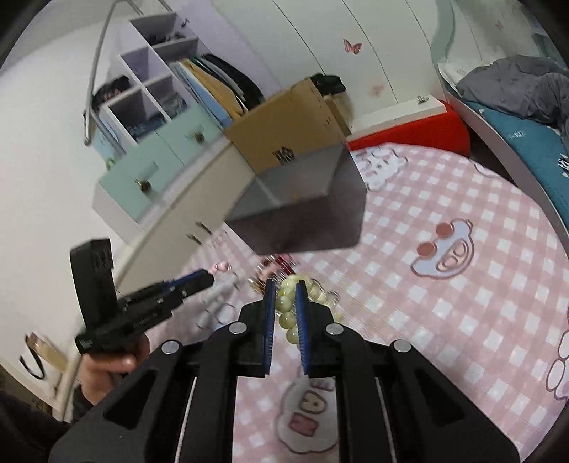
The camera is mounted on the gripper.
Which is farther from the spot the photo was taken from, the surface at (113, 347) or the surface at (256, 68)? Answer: The surface at (256, 68).
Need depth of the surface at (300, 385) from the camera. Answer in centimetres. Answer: 13.6 centimeters.
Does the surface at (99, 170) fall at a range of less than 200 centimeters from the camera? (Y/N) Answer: Y.
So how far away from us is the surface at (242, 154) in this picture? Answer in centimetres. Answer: 108.4 centimeters.
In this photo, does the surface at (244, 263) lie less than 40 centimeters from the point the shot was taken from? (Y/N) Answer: Y.
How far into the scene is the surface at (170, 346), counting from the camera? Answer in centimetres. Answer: 6.4 centimeters.
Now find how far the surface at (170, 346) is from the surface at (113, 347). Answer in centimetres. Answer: 14.5 centimeters.
